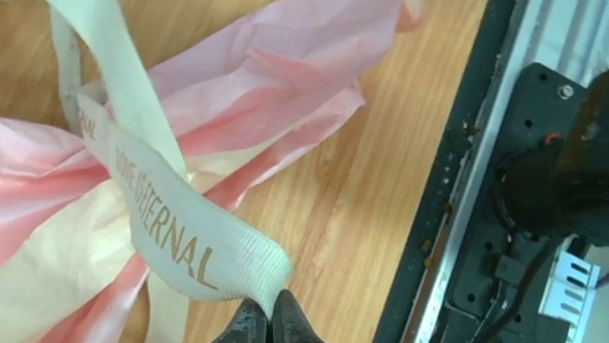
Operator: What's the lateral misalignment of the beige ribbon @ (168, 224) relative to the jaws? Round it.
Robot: 3 cm to the left
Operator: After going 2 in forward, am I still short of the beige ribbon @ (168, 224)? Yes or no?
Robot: no
